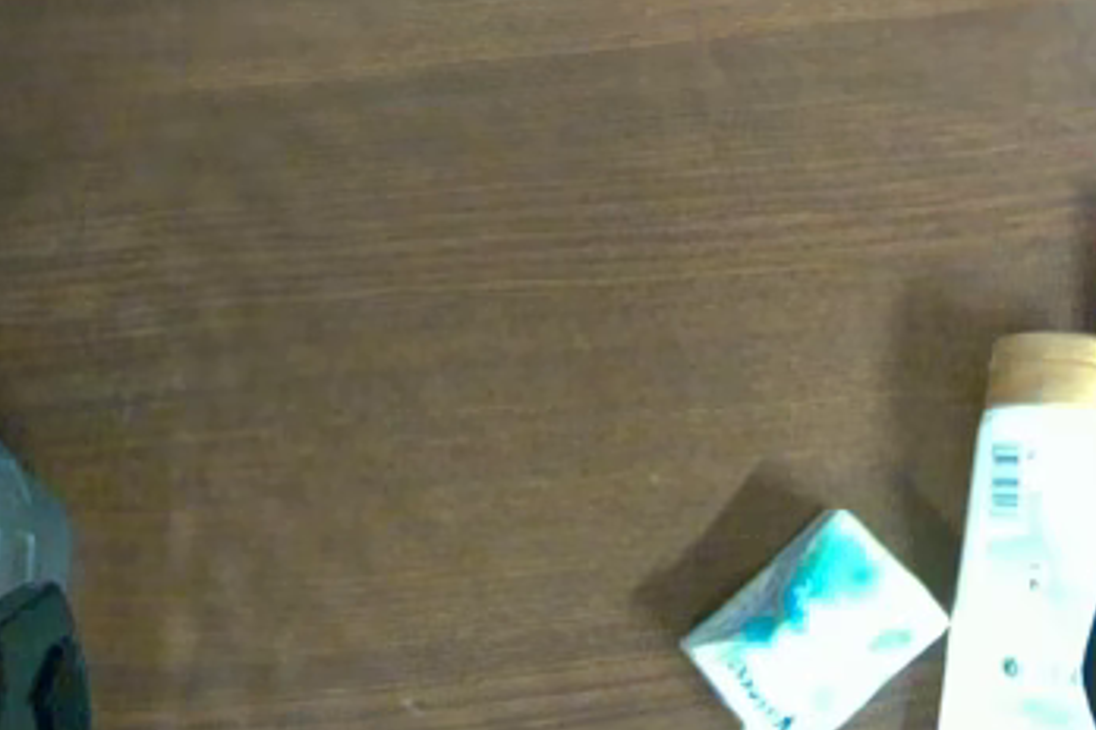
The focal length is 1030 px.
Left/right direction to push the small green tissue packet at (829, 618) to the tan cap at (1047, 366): right.
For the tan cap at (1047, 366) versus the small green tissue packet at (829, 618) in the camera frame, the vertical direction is up.
